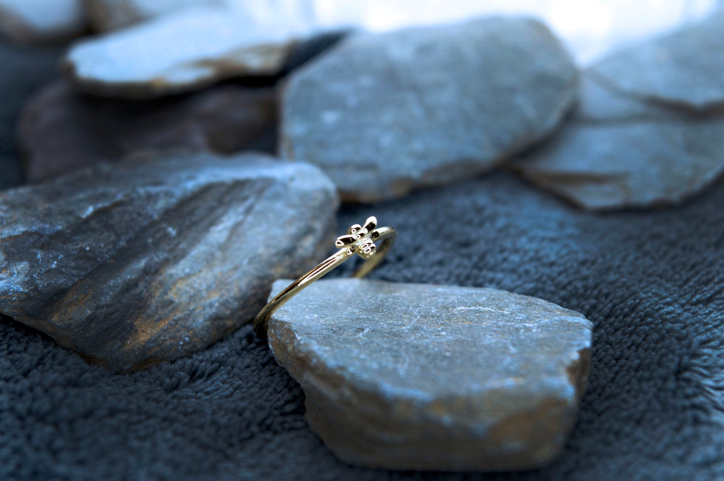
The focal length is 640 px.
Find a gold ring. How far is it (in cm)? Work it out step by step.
Position in the image: (347, 250)
Edge pixels: (254, 320), (390, 227)
Size in pixels = √((390 - 254)² + (320 - 227)²) = 165 px
Physical size ≈ 2.0 cm
Depth = focal length · physical size / size in pixels = 640 · 2.0 / 165 = 7.8 cm
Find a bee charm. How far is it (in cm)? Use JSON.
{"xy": [360, 239], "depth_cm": 7.9}
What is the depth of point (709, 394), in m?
0.068
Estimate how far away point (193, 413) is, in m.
0.069
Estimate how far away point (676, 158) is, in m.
0.106
